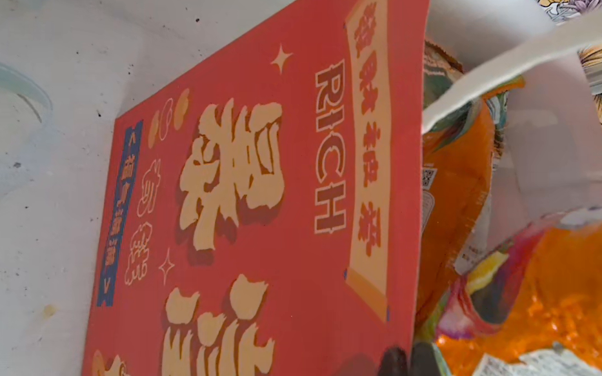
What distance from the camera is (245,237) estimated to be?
167 millimetres

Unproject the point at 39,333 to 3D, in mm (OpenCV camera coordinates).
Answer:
(-136, 71, 293)

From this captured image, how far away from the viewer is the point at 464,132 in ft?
0.611

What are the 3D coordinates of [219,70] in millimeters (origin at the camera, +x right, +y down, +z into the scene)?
(-34, -50, 202)

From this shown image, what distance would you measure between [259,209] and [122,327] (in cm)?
13.1

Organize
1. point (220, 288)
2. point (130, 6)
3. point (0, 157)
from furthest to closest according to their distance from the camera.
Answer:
point (130, 6) > point (0, 157) > point (220, 288)

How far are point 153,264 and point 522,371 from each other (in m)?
0.175

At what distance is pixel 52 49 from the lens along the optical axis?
311mm

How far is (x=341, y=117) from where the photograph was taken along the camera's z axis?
0.415 feet

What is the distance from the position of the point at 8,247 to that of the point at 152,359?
4.74 inches

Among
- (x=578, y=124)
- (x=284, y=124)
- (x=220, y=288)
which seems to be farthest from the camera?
(x=578, y=124)

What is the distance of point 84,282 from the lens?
308mm

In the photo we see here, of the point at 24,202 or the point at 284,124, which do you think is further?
the point at 24,202

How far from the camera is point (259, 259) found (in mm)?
158

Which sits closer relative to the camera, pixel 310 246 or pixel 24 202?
pixel 310 246

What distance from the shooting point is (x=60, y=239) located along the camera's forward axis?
30.3cm

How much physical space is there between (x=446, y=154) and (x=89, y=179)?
23.0 centimetres

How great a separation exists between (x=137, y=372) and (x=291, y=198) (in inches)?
5.24

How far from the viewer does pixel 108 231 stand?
0.300 metres

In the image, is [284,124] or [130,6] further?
[130,6]

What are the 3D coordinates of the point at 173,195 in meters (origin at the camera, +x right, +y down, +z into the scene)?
(-0.056, 0.001, 0.228)

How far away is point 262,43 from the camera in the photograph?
174mm

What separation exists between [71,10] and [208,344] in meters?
0.243
